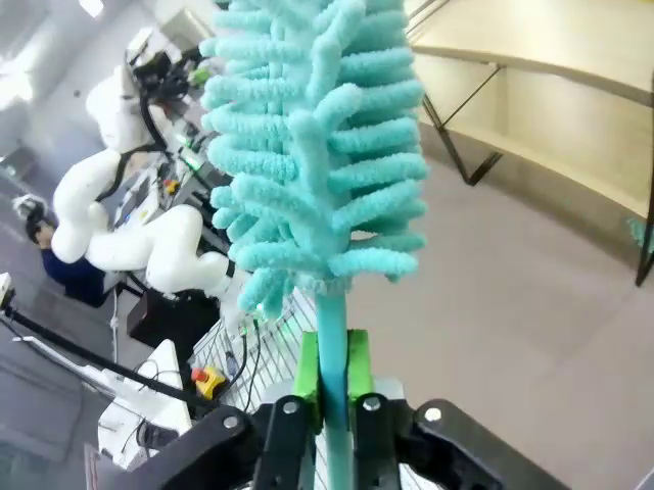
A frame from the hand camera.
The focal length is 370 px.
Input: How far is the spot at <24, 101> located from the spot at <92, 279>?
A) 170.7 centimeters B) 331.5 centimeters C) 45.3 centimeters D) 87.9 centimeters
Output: B
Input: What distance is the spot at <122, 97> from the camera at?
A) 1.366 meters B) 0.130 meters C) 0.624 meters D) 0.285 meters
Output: C
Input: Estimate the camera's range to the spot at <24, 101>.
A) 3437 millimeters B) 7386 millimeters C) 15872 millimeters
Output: A
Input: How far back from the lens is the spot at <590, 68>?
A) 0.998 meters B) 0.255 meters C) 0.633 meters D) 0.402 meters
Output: B
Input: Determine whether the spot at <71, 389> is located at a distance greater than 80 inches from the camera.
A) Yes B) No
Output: A
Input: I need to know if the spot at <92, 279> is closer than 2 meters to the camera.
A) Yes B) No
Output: B
